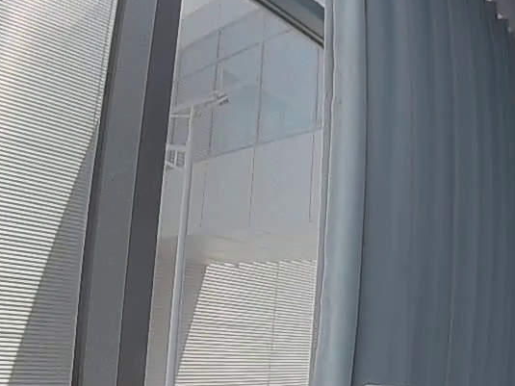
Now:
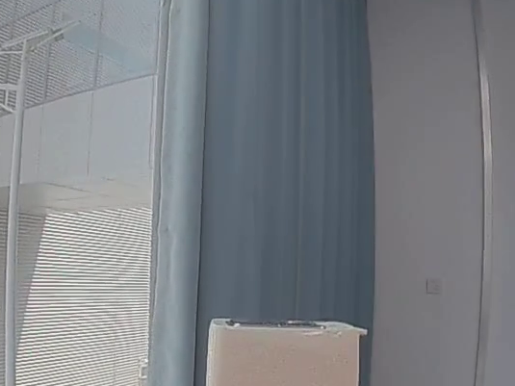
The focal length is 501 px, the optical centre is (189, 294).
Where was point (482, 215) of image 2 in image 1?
out of view
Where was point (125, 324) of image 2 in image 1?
[285, 381]
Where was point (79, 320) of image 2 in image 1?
[245, 374]
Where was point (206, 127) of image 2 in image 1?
[365, 208]
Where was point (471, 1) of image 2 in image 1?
out of view
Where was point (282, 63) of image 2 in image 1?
[435, 137]
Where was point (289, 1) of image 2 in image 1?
[441, 76]
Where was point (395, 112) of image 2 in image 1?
out of view
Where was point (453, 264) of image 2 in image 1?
out of view
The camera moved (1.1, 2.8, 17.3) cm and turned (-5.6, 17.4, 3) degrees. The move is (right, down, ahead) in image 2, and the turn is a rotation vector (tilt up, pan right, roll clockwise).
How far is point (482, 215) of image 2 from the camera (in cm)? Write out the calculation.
Match in image 1: out of view, so can't triangulate
Estimated depth ≈ 277.2 cm
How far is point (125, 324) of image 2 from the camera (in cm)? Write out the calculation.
Match in image 1: (285, 381)
Lens distortion: small
Without the rotation = (285, 381) rotated by (5.6, -17.4, -3) degrees = (134, 329)
Shift in x = 134 − 125 = 9 px, too small to triangulate
Estimated depth ≈ 136.2 cm
